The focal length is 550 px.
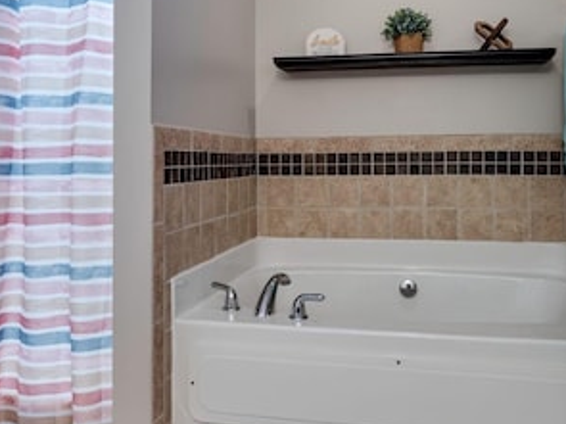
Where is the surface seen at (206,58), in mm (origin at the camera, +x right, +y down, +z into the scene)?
(-304, -620, 2170)

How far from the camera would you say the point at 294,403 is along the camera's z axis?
74.5 inches

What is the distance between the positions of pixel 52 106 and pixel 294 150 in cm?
116

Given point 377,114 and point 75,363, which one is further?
point 377,114

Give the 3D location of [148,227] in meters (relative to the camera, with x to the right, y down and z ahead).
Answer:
(-0.43, 0.04, 1.80)

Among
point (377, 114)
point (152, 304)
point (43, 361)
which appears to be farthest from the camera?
point (377, 114)

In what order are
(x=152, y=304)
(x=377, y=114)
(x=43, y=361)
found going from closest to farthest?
(x=152, y=304) < (x=43, y=361) < (x=377, y=114)

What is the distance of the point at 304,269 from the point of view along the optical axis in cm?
277

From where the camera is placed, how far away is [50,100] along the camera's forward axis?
2098 mm

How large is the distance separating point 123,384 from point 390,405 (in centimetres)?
86

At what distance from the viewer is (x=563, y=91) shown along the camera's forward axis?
2472mm

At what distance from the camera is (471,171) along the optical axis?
2617mm

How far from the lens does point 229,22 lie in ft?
7.92

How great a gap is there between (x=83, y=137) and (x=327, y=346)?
115 centimetres

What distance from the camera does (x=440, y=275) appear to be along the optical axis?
262cm

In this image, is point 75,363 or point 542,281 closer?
point 75,363

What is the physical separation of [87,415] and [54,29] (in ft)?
4.70

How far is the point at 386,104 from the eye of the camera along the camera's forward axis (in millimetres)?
2686

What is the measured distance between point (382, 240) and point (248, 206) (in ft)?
2.23

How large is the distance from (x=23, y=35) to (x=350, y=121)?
149cm

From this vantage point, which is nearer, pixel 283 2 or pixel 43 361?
pixel 43 361

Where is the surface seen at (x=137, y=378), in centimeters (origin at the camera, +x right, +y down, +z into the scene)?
(-47, 53, 187)

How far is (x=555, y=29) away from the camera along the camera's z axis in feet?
8.09
